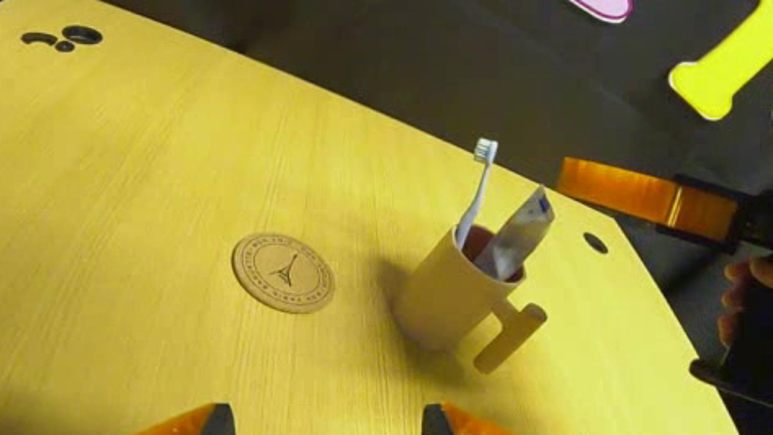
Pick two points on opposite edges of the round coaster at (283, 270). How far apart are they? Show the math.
Actual size ≈ 9.2 cm
Edges: (234, 248), (330, 297)
Size in pixels = √((330 − 234)² + (297 − 248)²) = 108 px
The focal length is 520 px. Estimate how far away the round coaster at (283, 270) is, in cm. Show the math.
Distance from the camera = focal length × actual size ÷ size in pixels = 520 × 9.2 ÷ 108 = 44.3 cm
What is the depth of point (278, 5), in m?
0.66
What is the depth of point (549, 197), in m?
0.84
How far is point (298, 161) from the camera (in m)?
0.58
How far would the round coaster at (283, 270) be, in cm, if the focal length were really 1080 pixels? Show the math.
Distance from the camera = focal length × actual size ÷ size in pixels = 1080 × 9.2 ÷ 108 = 92.0 cm
